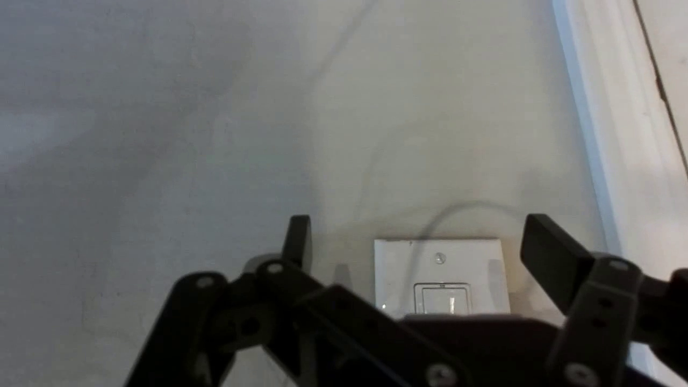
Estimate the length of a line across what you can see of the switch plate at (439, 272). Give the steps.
Actual size ≈ 8.0 cm
Edges: (375, 278), (505, 274)
Size in the image = √((505 - 375)² + (278 - 274)²) = 130 px
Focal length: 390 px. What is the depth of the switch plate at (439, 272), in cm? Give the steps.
Distance from the camera = focal length × actual size / size in the image = 390 × 8.0 / 130 = 24.0 cm
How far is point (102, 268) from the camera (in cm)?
25.5
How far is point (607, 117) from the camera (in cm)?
27.1
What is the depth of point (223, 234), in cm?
26.0
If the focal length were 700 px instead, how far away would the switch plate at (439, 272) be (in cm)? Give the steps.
Distance from the camera = focal length × actual size / size in the image = 700 × 8.0 / 130 = 43.1 cm
